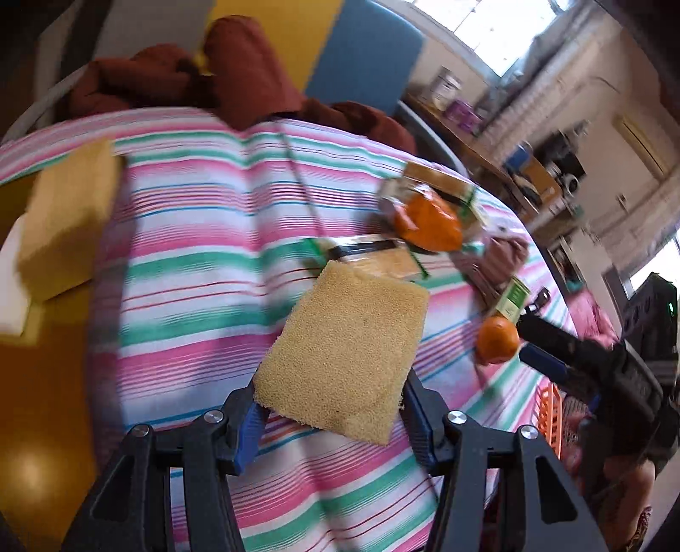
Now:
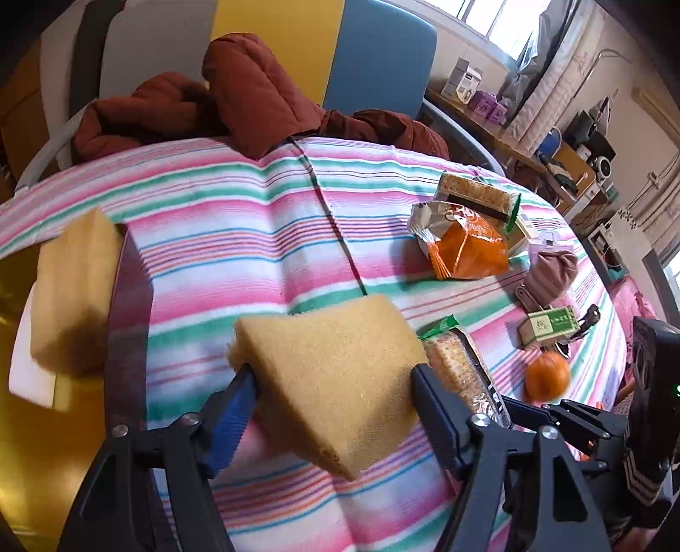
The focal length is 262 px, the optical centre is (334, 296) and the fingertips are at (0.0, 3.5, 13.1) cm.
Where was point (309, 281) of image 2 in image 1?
[278, 231]
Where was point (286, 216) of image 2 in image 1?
[262, 179]
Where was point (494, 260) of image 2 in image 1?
[447, 234]
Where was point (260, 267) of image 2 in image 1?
[235, 217]
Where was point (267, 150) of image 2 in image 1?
[251, 124]
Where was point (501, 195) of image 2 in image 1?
[459, 184]
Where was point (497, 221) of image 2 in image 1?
[453, 205]
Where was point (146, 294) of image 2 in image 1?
[130, 228]
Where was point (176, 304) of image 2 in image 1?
[156, 239]
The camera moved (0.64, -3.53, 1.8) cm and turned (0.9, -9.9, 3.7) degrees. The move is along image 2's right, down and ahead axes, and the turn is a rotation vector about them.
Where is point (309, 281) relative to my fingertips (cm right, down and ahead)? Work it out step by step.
Match in image 1: (278, 231)
Lens distortion: small
With the camera's turn undone = (278, 231) rotated by (-0.9, 9.9, -3.7) degrees = (320, 239)
Disparity in y = 239 - 281 = -42 px
Pixels from centre = 239 - 296 = -57 px
Depth = (focal length * move down - pixels from centre * move ahead) / disparity = (262 * (-3.53) - (-57) * 1.8) / (-42) = (-924.86 - (-102.6)) / (-42) = -822.26 / (-42) = 19.6 cm
Right of the camera = (x - centre x) * depth / focal length = (309 - 334) * 19.6 / 262 = -1.9 cm
Down from the camera = (y - centre y) * depth / focal length = (281 - 296) * 19.6 / 262 = -1.1 cm
Offset = (right, down, depth) - fingertips = (-1.9, -1.1, 19.6) - (0.0, 3.5, 13.1) = (-1.9, -4.6, 6.5) cm
If I closed now, would that point be between the fingertips? no
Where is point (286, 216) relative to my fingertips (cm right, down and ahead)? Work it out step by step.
Match in image 1: (262, 179)
Lens distortion: too large to triangulate
Depth ≈ 22.3 cm
Right of the camera ≈ -4.3 cm
Down from the camera ≈ -7.1 cm
Offset = (right, down, depth) - fingertips = (-4.3, -7.1, 22.3) - (0.0, 3.5, 13.1) = (-4.3, -10.6, 9.2) cm
If I closed now, would that point be between the fingertips? no
